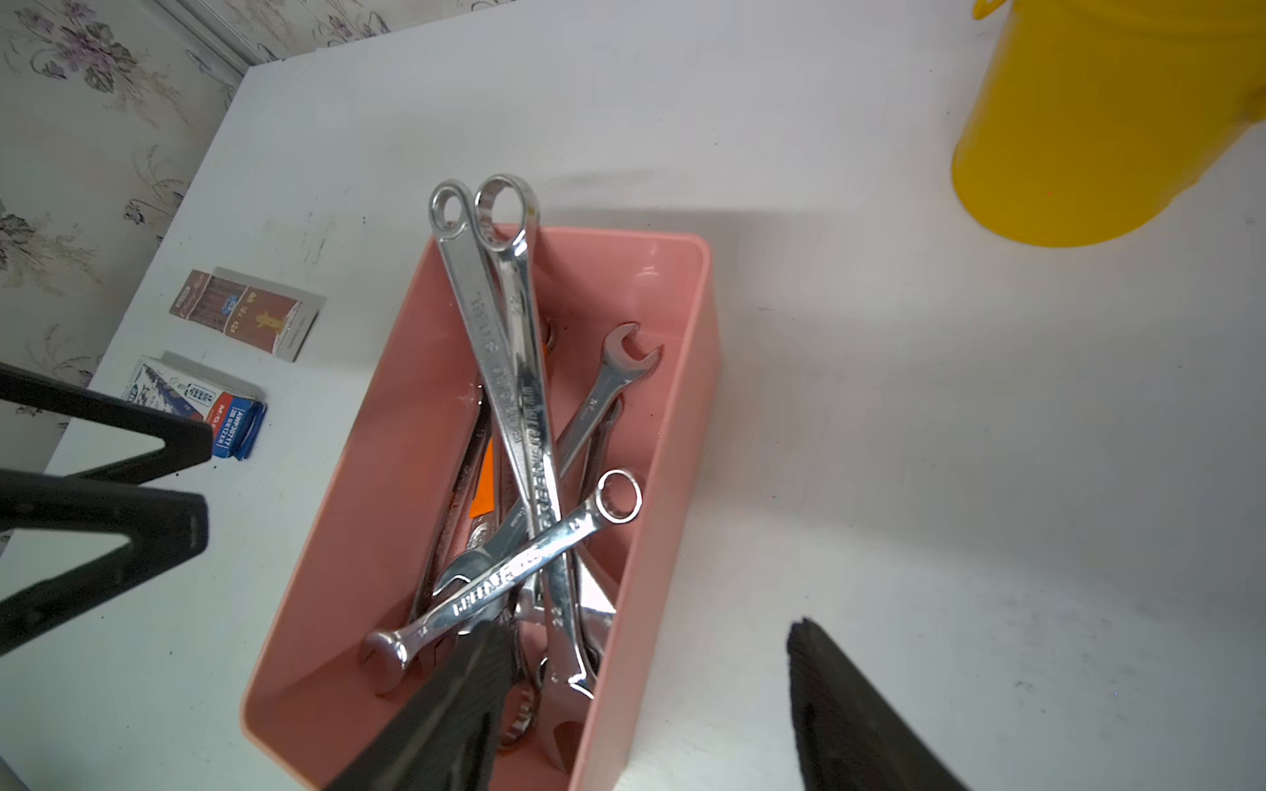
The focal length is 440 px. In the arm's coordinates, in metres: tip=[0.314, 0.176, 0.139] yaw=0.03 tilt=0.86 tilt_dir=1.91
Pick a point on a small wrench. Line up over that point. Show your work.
Small wrench: at (529, 561)
Going straight down, the gripper lands at: (725, 601)
Gap right in the picture: about -0.088 m
Gap up in the picture: about 0.016 m
Picture right, in the arm's axes = (cos(yaw), sin(yaw)) = (cos(0.03), sin(0.03)) = (1.000, 0.030)
Picture up, in the arm's axes = (-sin(yaw), cos(yaw)) = (-0.030, 1.000)
Move = gap right * picture right + gap up * picture up = -0.088 * (1.000, 0.030) + 0.016 * (-0.030, 1.000) = (-0.088, 0.013) m
Target = tip + move = (0.314, 0.176) + (-0.088, 0.013) = (0.226, 0.189) m
Distance to move = sqrt((-0.088)^2 + 0.013^2) = 0.089 m
Already lined up (within 0.02 m)? 0.089 >= 0.02, so no
